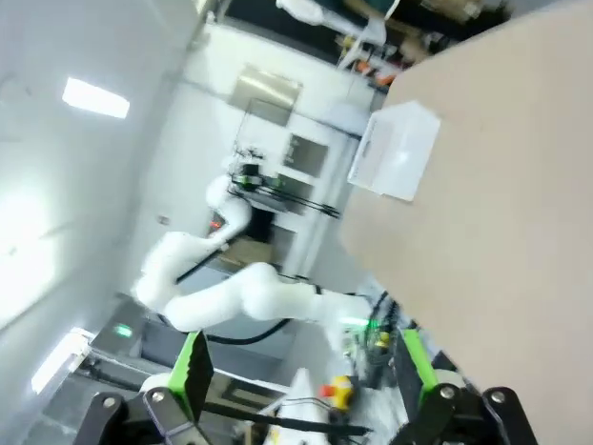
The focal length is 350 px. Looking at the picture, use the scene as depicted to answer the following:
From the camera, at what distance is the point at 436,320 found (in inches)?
19.48

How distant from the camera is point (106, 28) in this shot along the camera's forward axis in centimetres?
188.9

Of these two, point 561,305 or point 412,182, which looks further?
point 412,182

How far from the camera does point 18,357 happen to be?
1.800 m

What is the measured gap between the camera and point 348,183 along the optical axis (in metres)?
4.043

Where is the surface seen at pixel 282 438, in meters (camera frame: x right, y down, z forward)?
(-0.055, 0.834, 1.163)

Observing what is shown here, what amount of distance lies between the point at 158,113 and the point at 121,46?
145.8cm

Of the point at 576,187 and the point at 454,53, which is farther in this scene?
the point at 454,53

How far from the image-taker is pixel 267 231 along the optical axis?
13.514 ft

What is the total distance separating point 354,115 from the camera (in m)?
3.845

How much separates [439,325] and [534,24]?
1.739 ft

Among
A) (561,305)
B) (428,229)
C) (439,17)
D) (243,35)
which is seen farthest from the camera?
(243,35)

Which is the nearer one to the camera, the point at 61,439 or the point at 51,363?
the point at 61,439

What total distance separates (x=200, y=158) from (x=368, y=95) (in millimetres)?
2162

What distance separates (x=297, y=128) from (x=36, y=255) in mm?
3034

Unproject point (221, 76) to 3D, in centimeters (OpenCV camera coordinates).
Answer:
(-88.2, -172.9, 381.0)

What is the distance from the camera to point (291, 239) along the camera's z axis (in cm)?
428.5

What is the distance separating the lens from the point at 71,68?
1.712 metres

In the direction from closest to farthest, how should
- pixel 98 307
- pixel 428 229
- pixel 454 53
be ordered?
pixel 428 229
pixel 454 53
pixel 98 307

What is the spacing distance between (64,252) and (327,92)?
10.794 ft

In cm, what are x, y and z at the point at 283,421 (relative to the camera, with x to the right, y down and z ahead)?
(-2.6, 39.2, 60.9)

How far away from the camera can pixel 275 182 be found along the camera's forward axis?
160.00 inches

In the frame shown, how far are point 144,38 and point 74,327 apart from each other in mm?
2758
